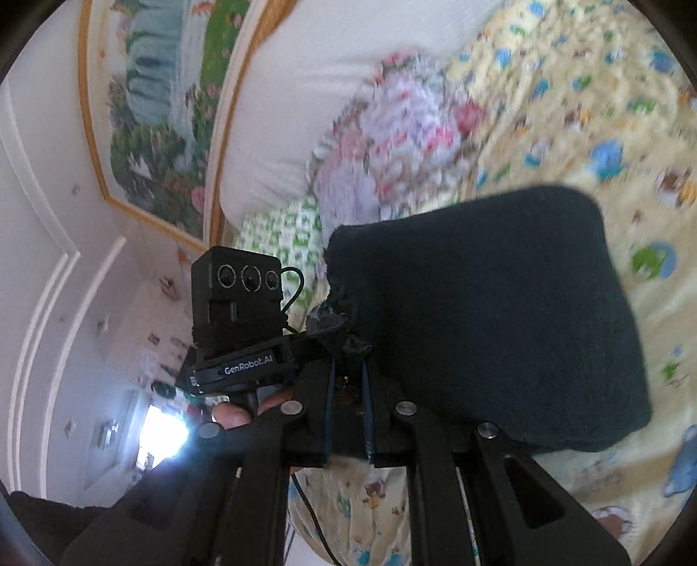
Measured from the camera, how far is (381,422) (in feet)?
0.24

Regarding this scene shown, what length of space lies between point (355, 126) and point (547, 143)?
37.4 centimetres

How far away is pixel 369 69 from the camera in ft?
1.26

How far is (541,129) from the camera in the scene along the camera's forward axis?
0.15 metres

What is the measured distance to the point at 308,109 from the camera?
0.48 metres

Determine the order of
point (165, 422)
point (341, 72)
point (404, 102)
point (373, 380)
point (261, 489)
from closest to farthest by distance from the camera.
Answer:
point (261, 489) < point (373, 380) < point (404, 102) < point (341, 72) < point (165, 422)

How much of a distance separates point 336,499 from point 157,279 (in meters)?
3.13

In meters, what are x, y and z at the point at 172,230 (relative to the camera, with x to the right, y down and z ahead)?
(-1.127, -0.375, 1.453)

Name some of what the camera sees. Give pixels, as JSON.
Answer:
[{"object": "black pants", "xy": [488, 314]}]

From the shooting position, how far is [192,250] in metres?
1.62

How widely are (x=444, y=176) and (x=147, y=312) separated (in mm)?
3227

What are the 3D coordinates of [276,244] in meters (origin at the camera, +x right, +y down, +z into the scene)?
(-0.174, -0.107, 0.650)

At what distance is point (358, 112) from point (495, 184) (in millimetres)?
369

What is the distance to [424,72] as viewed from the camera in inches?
13.77

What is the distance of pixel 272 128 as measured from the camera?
0.54 m

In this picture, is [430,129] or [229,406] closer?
[229,406]

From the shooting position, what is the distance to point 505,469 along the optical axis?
0.175ft

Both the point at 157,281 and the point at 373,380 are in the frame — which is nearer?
the point at 373,380
